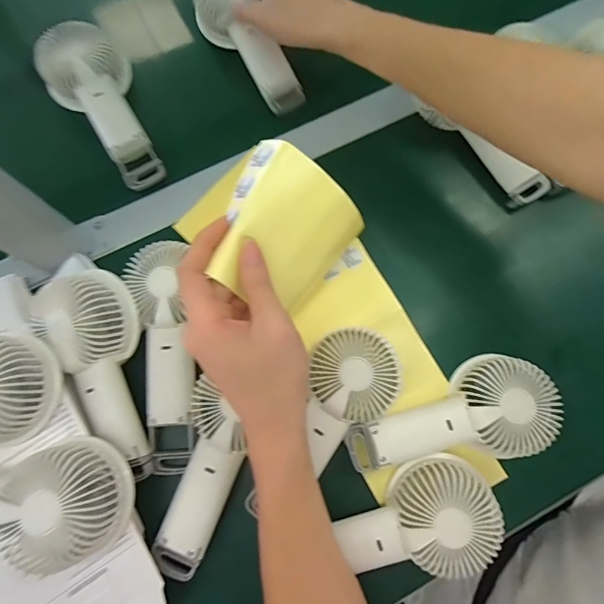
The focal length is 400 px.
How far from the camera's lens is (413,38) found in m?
0.32

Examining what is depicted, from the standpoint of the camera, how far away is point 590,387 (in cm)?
41.4

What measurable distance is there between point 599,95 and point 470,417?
0.25 m

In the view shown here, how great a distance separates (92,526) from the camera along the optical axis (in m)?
0.28

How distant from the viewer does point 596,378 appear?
1.343 feet

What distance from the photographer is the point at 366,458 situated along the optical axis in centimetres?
33.8

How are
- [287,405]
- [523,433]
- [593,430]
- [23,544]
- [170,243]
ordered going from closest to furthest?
1. [287,405]
2. [23,544]
3. [523,433]
4. [170,243]
5. [593,430]

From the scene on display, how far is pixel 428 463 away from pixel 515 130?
276 millimetres

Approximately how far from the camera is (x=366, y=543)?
0.31 metres

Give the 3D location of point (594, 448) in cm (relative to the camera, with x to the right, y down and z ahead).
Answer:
(30.3, 15.2, 41.3)

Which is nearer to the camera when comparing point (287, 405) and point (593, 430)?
point (287, 405)

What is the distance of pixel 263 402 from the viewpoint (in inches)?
9.59

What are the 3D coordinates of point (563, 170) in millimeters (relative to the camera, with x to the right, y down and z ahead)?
(194, -97, 295)

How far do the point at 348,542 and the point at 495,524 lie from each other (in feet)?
0.37

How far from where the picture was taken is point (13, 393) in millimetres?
298

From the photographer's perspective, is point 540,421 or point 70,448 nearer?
point 70,448

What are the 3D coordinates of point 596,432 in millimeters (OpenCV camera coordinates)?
(304, 134, 412)

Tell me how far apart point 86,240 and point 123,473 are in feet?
0.75

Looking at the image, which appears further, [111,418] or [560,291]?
[560,291]

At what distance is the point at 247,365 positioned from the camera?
0.24 meters

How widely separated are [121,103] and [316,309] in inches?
11.84

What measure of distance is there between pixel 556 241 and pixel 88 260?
47.1 cm

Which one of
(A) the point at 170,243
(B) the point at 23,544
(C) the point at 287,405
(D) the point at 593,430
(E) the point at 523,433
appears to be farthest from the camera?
(D) the point at 593,430
